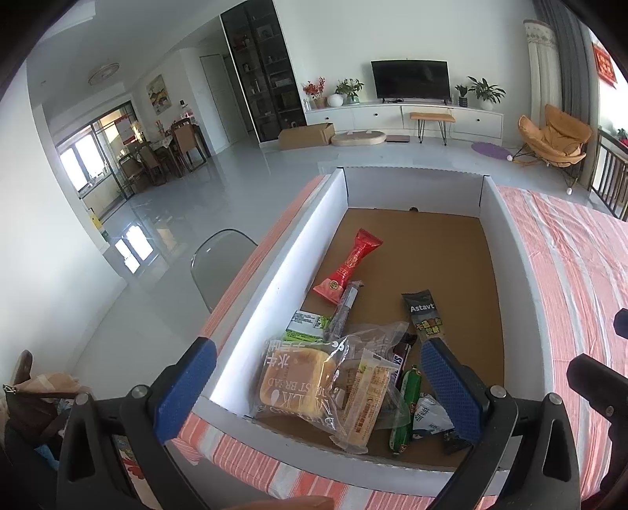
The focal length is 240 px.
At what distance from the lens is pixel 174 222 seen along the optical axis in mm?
2192

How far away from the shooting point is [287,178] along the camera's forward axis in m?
2.131

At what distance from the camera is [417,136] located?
2.245 m

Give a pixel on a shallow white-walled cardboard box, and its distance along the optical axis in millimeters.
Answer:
[275,290], 270 millimeters

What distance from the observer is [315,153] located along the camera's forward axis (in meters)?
2.434

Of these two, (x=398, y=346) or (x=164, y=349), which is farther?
(x=164, y=349)

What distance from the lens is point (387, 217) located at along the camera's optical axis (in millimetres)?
452

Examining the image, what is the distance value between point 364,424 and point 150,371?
4.552ft

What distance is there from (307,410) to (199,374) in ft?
0.474

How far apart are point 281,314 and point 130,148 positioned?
540.1 cm

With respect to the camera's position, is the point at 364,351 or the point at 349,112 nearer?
the point at 364,351

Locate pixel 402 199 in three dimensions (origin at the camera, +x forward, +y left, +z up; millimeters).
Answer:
(462, -175, 145)

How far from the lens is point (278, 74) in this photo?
2.271 m

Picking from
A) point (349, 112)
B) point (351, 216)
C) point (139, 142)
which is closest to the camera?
point (351, 216)

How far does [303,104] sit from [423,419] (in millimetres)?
3195

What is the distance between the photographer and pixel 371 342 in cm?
24.3

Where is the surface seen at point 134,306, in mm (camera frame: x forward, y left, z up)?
(1456, 1403, -277)

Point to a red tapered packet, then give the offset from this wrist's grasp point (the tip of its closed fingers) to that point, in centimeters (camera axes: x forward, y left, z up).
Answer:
(347, 267), offset (21.6, -4.4, 3.9)

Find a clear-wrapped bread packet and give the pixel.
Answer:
[298,383]

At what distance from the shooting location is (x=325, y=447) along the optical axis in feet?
0.648
